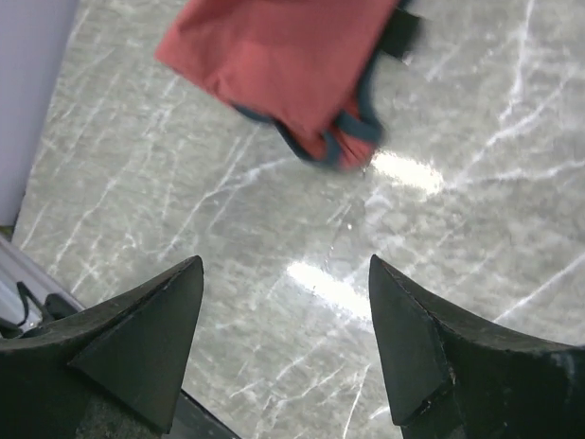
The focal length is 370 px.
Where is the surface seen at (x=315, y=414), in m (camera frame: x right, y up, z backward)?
(0.022, -0.189, -0.357)

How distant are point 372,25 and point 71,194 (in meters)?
0.47

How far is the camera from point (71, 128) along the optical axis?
54.4cm

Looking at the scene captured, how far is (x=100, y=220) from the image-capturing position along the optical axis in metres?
0.51

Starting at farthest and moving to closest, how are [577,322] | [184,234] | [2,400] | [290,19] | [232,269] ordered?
[184,234] > [232,269] > [290,19] > [577,322] > [2,400]

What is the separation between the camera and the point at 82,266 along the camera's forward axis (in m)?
0.52

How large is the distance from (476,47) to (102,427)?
353mm

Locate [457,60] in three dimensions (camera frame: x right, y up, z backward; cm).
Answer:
(14.0, 13.6, -31.2)

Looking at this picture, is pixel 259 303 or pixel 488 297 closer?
pixel 488 297

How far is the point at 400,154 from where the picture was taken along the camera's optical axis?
33.0 cm

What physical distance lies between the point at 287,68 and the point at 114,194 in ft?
0.97

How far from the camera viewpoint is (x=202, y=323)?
1.389ft

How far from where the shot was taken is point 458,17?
0.31m

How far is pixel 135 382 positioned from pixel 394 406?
0.234 feet

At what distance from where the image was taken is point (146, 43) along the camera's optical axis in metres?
0.48

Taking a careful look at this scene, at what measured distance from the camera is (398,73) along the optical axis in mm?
334

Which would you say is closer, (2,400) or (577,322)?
(2,400)

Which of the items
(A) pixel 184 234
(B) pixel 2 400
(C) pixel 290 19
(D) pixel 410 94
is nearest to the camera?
(B) pixel 2 400

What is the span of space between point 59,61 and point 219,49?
39.6 centimetres

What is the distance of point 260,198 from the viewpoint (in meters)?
0.39

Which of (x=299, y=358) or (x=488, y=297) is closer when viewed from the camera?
(x=488, y=297)

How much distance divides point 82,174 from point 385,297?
1.746ft

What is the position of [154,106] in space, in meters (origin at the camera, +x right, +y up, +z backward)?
(-0.174, 0.143, -0.469)
